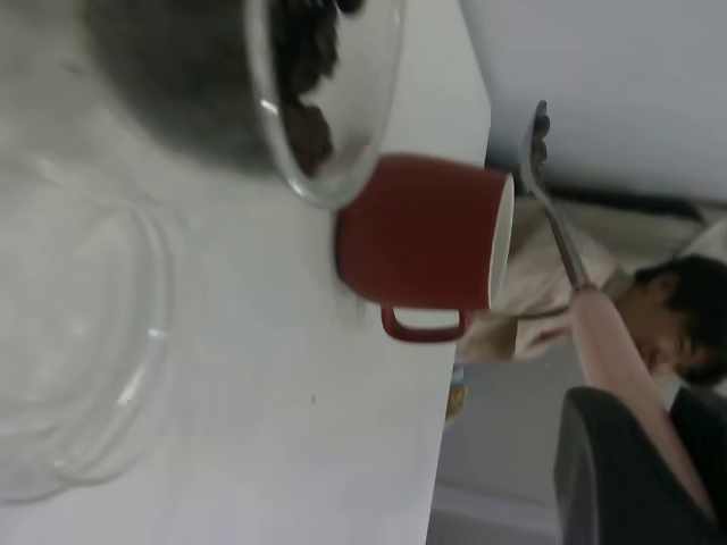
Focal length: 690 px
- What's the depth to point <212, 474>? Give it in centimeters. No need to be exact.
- roughly 29 cm
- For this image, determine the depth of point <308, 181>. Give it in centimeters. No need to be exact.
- roughly 14 cm
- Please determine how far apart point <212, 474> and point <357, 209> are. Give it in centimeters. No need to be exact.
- roughly 16 cm
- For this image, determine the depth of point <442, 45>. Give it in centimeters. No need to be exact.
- roughly 57 cm
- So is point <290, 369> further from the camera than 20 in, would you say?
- no
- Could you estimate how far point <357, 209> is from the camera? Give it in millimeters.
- roughly 371 mm
